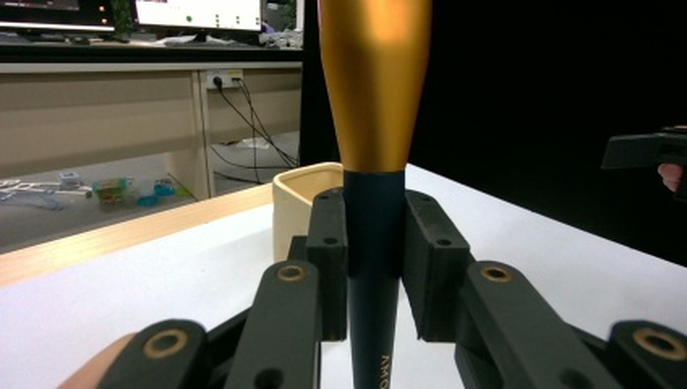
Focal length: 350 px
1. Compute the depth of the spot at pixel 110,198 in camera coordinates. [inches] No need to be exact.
roughly 65 inches
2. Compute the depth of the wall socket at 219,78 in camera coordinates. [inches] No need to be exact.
roughly 57 inches
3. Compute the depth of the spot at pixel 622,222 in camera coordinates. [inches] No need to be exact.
roughly 36 inches
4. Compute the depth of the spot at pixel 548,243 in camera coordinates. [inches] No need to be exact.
roughly 18 inches
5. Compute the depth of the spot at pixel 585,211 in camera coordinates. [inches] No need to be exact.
roughly 38 inches
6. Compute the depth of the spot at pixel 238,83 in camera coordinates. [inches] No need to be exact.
roughly 59 inches
